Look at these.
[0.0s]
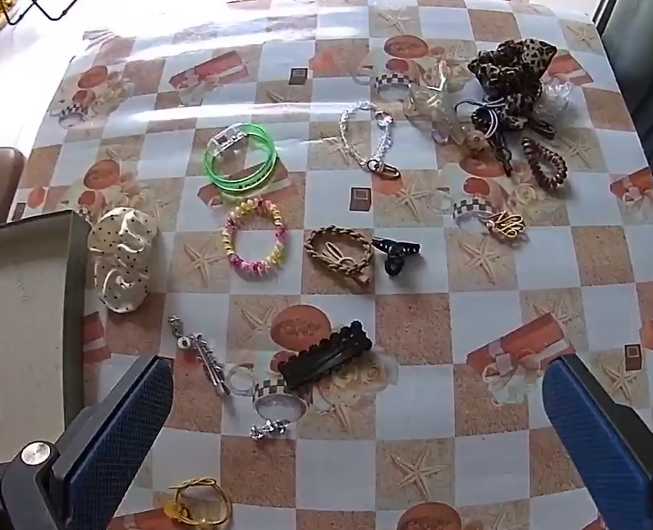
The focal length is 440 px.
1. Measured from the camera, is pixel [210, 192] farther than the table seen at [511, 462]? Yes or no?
Yes
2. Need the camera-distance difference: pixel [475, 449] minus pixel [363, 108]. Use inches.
-4.8 inches
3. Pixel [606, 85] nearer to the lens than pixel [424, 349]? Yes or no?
No
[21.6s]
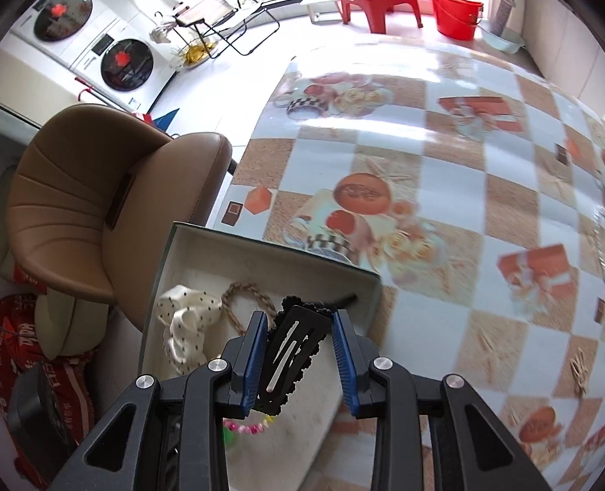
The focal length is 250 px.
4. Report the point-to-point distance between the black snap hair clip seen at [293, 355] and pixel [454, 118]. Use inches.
10.4 inches
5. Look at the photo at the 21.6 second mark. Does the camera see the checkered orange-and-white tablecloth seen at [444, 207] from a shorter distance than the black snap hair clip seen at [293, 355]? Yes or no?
No
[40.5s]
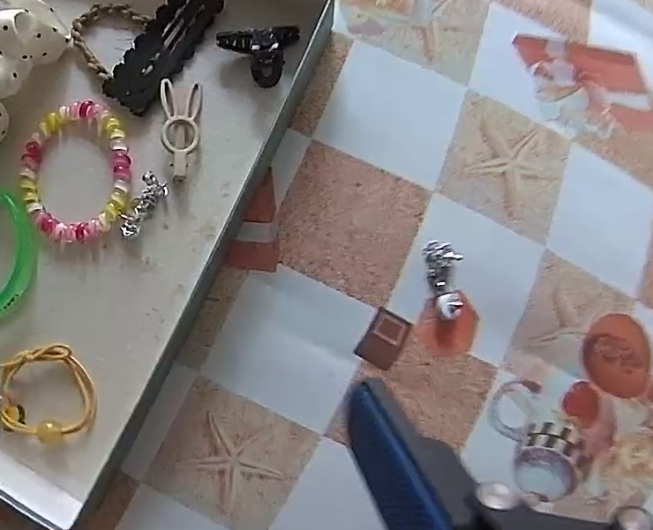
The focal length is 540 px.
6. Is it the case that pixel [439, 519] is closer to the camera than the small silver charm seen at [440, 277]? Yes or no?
Yes
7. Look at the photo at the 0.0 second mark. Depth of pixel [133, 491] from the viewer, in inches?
13.4 inches
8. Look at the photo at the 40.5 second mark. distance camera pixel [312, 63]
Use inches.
10.3 inches
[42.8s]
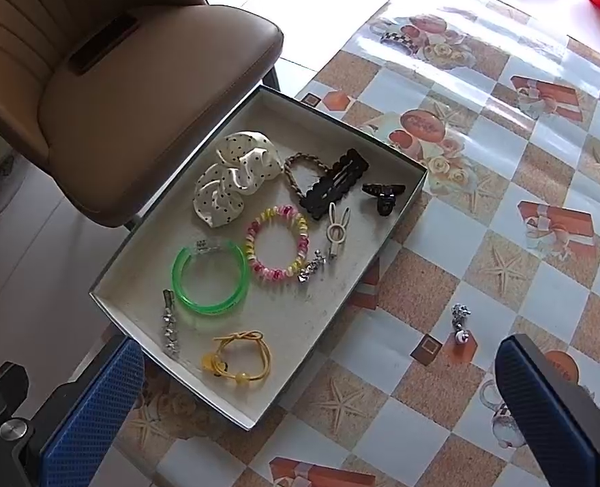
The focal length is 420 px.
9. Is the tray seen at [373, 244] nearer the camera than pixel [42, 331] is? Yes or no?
Yes
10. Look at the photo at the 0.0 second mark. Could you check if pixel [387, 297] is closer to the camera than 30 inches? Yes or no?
Yes
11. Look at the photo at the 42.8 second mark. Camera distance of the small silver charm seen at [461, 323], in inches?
14.3 inches
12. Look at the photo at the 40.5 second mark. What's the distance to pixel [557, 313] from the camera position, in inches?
10.3 inches
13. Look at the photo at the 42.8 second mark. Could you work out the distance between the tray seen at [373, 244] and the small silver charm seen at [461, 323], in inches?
4.5 inches
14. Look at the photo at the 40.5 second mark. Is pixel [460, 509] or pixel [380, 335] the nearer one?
Pixel [460, 509]
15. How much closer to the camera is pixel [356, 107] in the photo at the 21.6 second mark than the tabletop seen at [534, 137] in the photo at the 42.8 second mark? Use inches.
7.2 inches
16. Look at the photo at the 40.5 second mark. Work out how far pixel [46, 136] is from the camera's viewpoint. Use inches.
9.8 inches
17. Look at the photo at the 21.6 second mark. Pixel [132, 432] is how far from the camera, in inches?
1.6 inches
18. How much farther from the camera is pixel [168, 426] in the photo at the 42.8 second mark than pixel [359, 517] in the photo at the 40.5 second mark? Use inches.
4.4 inches
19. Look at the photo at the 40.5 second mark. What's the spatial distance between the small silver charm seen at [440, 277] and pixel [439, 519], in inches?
7.2 inches
